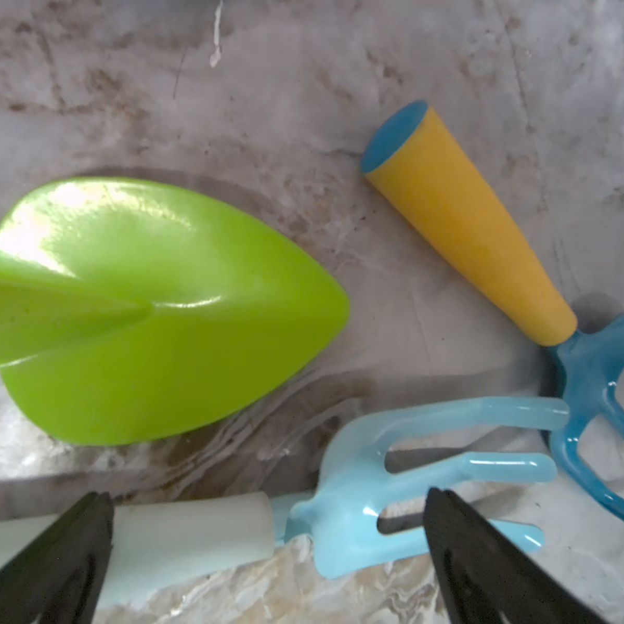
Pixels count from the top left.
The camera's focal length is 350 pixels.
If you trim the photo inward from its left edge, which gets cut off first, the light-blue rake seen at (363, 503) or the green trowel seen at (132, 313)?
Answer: the green trowel
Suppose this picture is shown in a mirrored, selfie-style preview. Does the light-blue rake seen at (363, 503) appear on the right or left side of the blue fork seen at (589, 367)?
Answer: right
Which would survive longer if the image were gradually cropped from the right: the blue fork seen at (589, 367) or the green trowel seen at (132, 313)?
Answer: the green trowel
